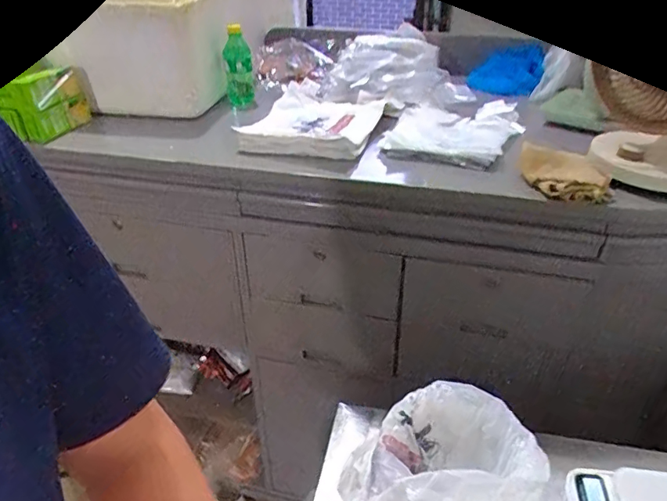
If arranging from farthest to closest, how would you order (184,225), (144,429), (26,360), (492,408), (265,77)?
(265,77), (184,225), (492,408), (144,429), (26,360)

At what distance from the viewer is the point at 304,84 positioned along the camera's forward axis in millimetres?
1183

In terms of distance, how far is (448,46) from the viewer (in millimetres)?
2004

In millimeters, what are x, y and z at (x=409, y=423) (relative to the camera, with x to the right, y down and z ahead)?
(92, 208, 620)

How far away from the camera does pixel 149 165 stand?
99.3cm

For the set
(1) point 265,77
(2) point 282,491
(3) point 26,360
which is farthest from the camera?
(2) point 282,491

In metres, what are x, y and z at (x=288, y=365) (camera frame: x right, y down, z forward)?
(-0.099, 0.251, 1.126)

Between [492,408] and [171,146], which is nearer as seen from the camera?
[492,408]

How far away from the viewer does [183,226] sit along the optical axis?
0.991 metres

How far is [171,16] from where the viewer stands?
1008 mm

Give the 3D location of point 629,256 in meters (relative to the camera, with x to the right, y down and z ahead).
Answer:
(0.473, 0.009, 0.822)

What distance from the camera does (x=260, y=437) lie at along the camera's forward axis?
1303 millimetres

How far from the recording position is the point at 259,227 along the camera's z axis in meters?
0.933

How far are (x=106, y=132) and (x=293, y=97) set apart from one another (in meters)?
0.392

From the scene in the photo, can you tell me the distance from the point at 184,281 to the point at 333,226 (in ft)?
1.225

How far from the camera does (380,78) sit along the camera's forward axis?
1126 millimetres

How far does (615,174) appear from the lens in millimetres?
777

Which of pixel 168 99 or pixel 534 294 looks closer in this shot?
pixel 534 294

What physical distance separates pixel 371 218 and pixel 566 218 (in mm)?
295

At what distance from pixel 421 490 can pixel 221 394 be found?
895 millimetres

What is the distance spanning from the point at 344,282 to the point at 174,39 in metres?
0.590

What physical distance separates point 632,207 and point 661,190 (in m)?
0.046

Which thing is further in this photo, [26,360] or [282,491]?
[282,491]
